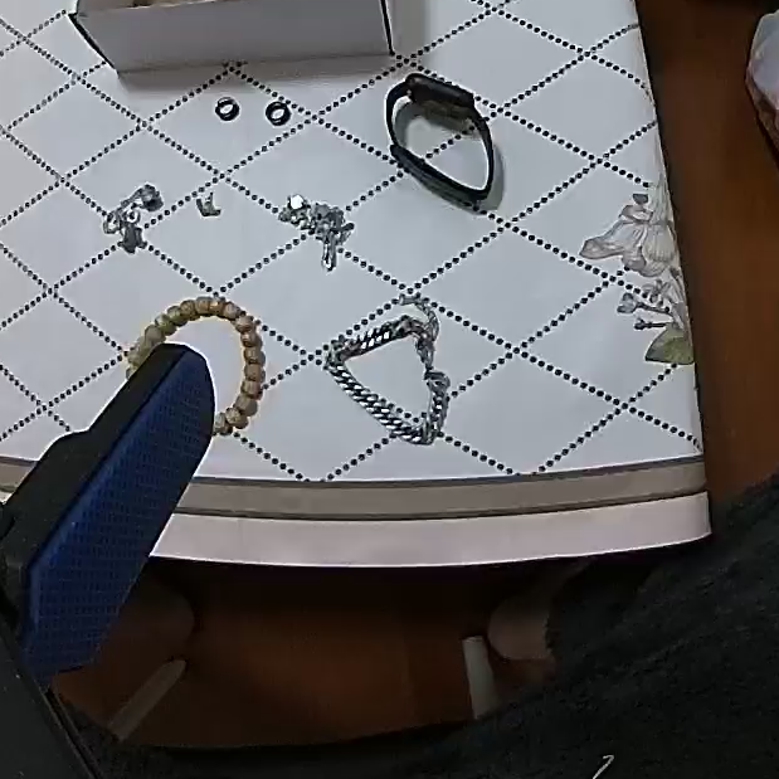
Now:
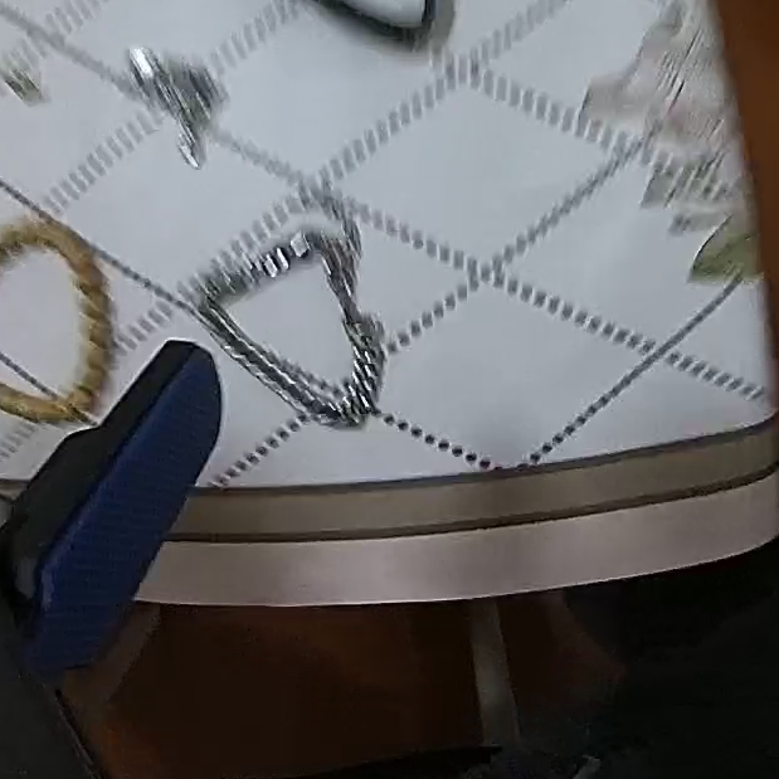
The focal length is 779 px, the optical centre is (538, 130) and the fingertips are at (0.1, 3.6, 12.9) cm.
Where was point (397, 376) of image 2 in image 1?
[457, 411]
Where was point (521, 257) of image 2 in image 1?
[539, 341]
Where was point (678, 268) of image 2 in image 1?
[638, 353]
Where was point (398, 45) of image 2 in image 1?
[467, 202]
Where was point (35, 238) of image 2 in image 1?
[212, 311]
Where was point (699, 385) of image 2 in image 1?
[650, 428]
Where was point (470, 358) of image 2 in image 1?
[503, 403]
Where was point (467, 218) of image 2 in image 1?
[507, 315]
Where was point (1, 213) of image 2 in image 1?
[186, 292]
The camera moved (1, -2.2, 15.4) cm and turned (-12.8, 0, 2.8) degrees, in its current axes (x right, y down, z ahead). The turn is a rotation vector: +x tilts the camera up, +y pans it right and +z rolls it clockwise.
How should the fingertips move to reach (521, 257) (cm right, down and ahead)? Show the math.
Match in image 1: (539, 341)
Lens distortion: too large to triangulate
Depth by eye: about 24.9 cm
Right of the camera = (x - centre x) * depth / focal length = (521 - 538) * 24.9 / 779 = -0.5 cm
Down from the camera = (y - centre y) * depth / focal length = (257 - 130) * 24.9 / 779 = 4.1 cm
From the fingertips = (right, down, depth) - fingertips = (-0.5, 4.1, 24.9) - (0.1, 3.6, 12.9) = (-0.6, 0.5, 12.0) cm
Is that point where the fingertips would close? no
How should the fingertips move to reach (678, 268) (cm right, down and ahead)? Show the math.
Match in image 1: (638, 353)
Lens distortion: too large to triangulate
Depth by eye: about 25.1 cm
Right of the camera: about 4.6 cm
Down from the camera: about 4.6 cm
From the fingertips = (right, down, depth) - fingertips = (4.6, 4.6, 25.1) - (0.1, 3.6, 12.9) = (4.5, 1.0, 12.2) cm
Is that point where the fingertips would close? no
